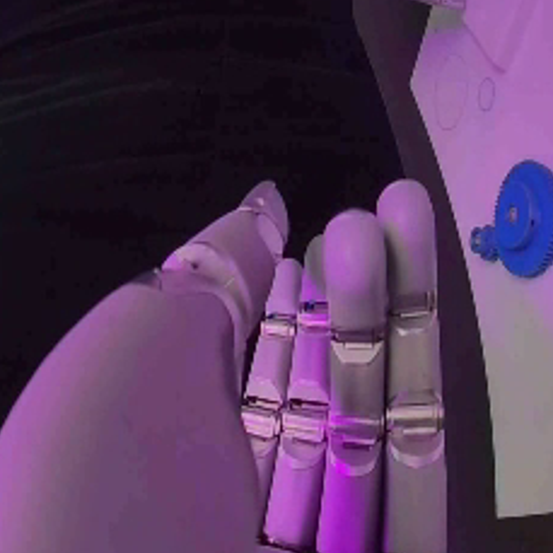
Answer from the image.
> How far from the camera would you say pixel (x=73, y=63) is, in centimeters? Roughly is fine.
102 cm
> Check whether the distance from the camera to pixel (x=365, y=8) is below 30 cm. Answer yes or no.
No
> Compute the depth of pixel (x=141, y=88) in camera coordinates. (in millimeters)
973 mm
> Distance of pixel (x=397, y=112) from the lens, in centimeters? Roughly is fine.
44 cm
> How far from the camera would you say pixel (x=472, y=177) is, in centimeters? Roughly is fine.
27 cm
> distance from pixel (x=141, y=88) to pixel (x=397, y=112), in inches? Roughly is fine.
34 in
